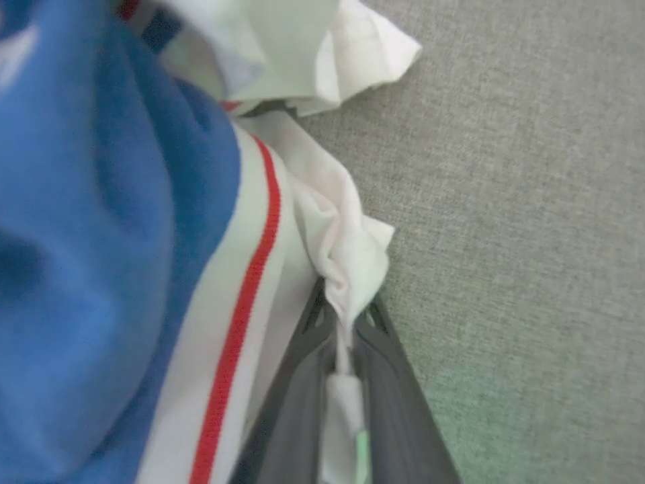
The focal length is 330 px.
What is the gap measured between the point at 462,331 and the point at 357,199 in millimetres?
50

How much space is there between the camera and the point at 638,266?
0.327 feet

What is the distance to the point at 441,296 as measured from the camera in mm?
96

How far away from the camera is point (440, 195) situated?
0.10m

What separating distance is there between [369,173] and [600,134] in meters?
0.08

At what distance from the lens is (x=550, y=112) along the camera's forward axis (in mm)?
106

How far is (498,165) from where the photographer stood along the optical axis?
102 mm

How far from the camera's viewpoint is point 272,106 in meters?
0.10

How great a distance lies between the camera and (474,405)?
0.308ft

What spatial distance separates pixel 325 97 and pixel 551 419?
116 mm

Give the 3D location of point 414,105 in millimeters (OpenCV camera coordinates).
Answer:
(29, -44, 104)

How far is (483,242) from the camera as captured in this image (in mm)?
99

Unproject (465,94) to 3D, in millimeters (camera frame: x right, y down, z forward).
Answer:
(47, -49, 106)

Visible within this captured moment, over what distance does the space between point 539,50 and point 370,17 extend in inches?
2.47

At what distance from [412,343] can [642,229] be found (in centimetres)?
8.8

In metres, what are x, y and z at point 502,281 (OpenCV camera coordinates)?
(0.055, 0.012, 0.097)

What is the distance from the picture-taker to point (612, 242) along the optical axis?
100 millimetres

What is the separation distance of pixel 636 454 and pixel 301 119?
0.15 metres
